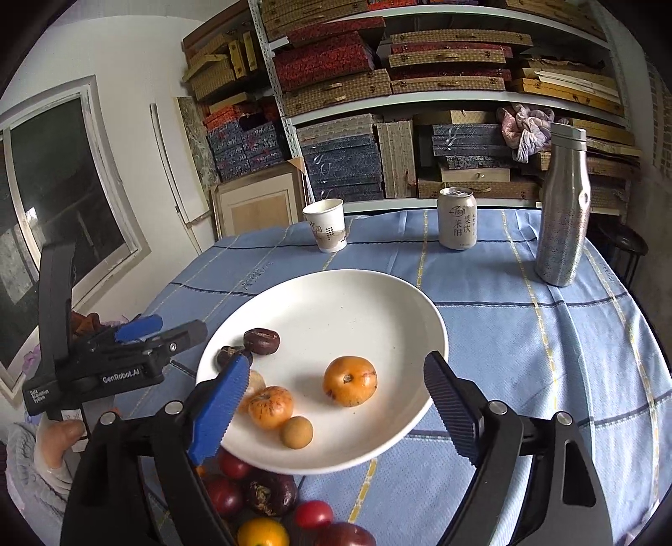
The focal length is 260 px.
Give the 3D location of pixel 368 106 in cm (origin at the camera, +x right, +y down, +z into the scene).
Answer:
(13.8, -82.4, 97.3)

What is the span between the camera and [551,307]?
0.24 metres

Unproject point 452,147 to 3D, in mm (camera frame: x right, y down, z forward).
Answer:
(524, -635, 978)

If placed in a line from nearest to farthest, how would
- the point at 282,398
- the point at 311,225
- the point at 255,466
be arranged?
the point at 255,466 < the point at 282,398 < the point at 311,225

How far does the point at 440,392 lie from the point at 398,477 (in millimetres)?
117

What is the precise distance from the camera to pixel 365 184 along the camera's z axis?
1.25 meters

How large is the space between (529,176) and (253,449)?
4.740 ft

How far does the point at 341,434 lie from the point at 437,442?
8.0 cm

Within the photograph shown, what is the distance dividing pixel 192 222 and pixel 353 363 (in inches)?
60.51

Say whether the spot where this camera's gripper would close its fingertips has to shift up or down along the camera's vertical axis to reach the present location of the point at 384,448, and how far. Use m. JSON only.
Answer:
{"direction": "down", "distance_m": 0.070}

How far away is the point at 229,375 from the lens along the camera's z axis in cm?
9.6

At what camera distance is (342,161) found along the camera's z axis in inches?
47.55

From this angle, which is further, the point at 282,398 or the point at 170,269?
the point at 170,269

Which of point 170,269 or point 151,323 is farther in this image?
point 170,269

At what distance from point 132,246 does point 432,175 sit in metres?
1.65

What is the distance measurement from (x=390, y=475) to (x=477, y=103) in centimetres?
143.1

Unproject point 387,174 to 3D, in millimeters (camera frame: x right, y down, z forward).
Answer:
(248, -557, 1189)

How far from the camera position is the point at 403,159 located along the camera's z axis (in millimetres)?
1125

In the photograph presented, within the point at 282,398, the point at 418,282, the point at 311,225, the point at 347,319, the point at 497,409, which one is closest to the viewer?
the point at 497,409

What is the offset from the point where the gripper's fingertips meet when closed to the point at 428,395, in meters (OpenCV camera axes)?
(0.065, 0.044, 0.041)

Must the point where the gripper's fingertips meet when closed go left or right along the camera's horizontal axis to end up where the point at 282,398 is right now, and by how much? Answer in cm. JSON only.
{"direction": "left", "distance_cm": 4.7}

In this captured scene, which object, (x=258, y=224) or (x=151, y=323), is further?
(x=258, y=224)

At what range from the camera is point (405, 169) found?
1154 mm

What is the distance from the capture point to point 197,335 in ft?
0.58

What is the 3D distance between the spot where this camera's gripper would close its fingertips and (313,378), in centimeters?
13.2

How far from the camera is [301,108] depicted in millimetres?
1048

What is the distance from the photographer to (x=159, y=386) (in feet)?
0.91
